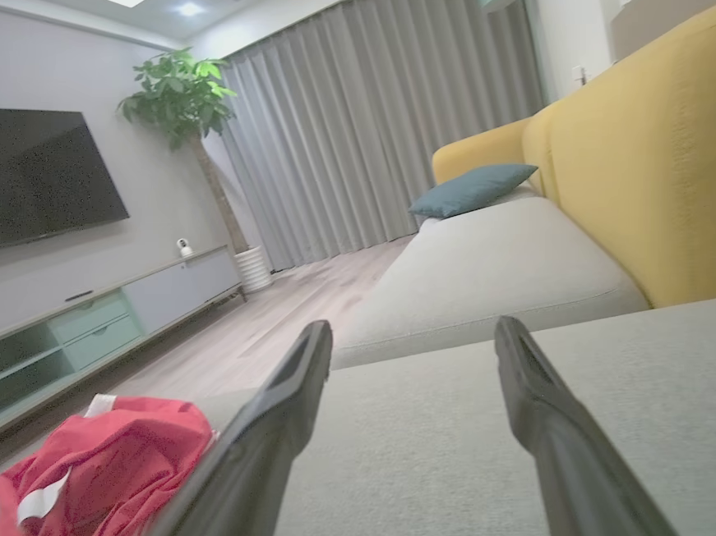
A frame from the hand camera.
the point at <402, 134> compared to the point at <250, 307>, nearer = point at <250, 307>
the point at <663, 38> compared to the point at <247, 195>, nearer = point at <663, 38>
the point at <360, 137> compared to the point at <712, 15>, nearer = point at <712, 15>
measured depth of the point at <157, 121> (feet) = 11.2
